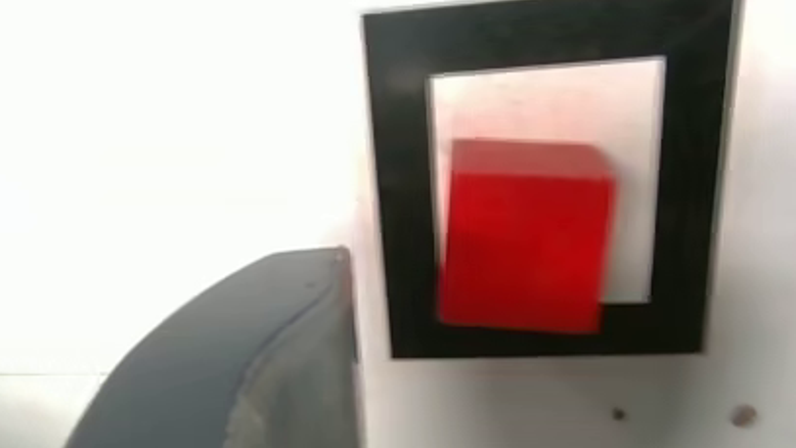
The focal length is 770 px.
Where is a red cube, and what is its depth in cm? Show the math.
Position in the image: (530, 200)
Edge pixels: (448, 227), (608, 242)
Apparent size = sqrt((608 - 448)**2 + (242 - 227)**2) = 161 px
Physical size ~ 3.8 cm
Depth = focal length * physical size / apparent size = 770 * 3.8 / 161 = 18.2 cm
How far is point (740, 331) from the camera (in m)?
0.229
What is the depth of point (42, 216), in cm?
24.9
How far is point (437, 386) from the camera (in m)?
0.253
